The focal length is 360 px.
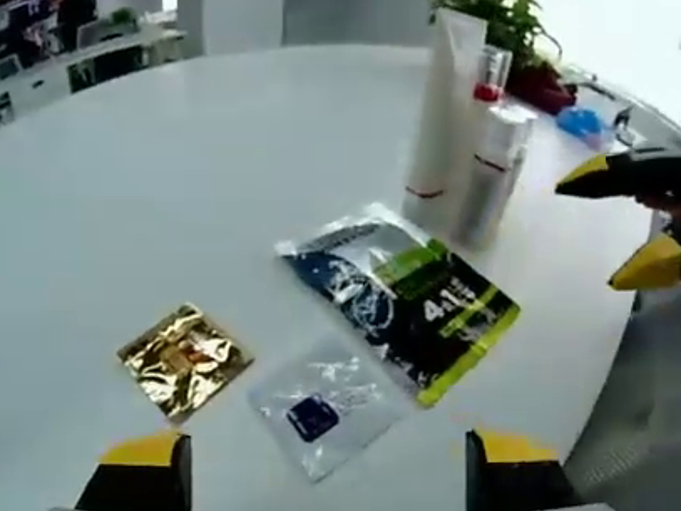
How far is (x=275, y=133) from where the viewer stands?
0.444 meters

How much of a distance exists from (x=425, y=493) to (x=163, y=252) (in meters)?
0.249

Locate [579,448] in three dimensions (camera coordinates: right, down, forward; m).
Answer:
(0.158, 0.118, 0.165)

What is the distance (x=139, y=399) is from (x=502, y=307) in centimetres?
25.3

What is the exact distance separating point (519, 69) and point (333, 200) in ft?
3.074

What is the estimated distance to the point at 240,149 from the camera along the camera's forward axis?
39.9 cm

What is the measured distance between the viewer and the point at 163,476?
0.232 ft

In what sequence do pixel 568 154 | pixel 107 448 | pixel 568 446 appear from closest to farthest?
1. pixel 107 448
2. pixel 568 446
3. pixel 568 154

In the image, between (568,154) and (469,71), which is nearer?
(469,71)

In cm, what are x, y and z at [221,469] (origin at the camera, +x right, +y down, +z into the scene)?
(-5.8, 10.6, 14.6)

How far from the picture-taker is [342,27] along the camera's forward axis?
2.667m

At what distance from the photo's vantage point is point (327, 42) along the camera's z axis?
284.2 centimetres

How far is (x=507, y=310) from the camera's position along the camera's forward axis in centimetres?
24.3

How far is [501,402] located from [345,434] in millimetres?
100

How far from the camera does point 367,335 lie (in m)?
0.217

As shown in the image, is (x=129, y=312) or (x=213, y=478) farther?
(x=129, y=312)

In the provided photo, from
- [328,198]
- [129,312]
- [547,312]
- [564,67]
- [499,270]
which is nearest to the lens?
[129,312]

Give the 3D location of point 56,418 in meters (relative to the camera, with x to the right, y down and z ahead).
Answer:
(-0.169, 0.093, 0.143)

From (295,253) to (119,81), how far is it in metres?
0.868

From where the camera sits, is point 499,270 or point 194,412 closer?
point 194,412

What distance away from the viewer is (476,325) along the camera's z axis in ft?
0.757

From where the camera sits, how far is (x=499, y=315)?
9.44 inches

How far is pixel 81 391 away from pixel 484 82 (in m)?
0.373
